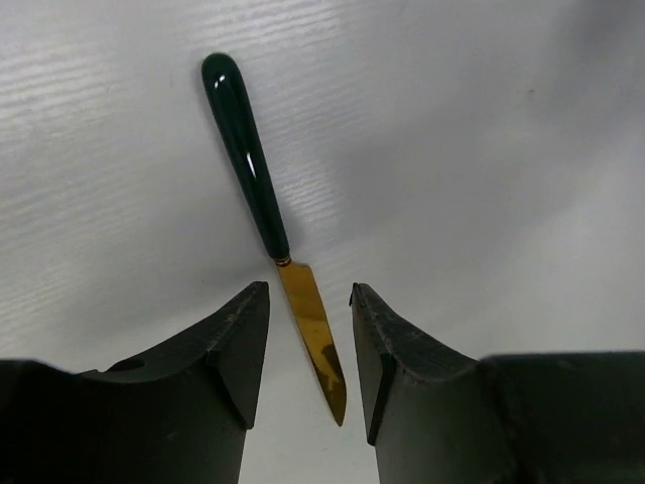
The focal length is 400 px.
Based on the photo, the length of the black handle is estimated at 8.4 cm.
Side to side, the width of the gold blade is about 1.5 cm.
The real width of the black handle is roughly 1.3 cm.
